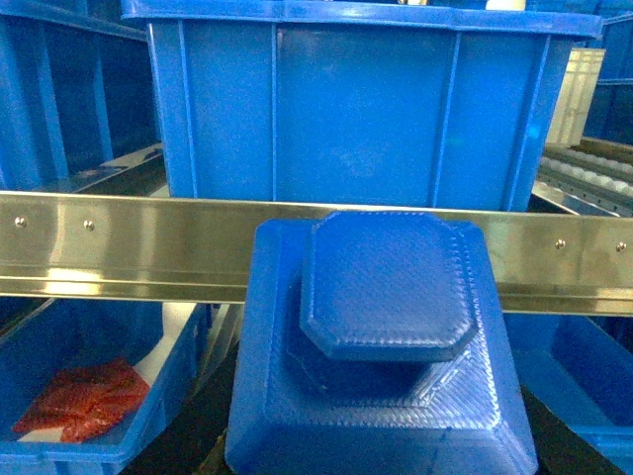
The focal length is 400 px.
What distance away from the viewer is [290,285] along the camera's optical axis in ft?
0.221

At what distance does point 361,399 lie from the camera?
0.060m

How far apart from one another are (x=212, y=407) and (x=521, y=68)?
0.330m

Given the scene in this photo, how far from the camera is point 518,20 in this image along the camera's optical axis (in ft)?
0.924

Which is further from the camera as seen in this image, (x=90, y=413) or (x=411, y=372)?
(x=90, y=413)

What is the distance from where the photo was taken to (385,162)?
326 mm

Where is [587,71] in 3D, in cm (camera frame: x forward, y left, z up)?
(93.1, -61.6, 41.2)

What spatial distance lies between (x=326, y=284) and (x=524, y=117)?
0.317 metres

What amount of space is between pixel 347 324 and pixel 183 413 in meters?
0.034

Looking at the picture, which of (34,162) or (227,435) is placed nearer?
(227,435)

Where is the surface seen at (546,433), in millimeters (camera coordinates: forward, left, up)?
(66, -37, -31)

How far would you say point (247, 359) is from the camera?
0.062 meters

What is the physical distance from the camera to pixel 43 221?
1.039 feet

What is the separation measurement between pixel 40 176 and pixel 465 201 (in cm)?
38.0

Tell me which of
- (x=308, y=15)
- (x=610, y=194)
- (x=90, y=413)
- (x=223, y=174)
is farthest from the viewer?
(x=90, y=413)

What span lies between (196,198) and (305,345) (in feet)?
0.844

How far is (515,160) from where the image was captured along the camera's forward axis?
0.326 meters

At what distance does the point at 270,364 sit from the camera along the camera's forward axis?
6.1 centimetres

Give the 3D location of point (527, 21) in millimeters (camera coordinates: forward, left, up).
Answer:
(282, -144, 161)

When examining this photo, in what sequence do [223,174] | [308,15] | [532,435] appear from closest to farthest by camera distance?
[532,435] → [308,15] → [223,174]

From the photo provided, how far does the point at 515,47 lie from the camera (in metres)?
0.294

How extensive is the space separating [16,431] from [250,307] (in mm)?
926

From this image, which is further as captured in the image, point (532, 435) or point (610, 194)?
point (610, 194)
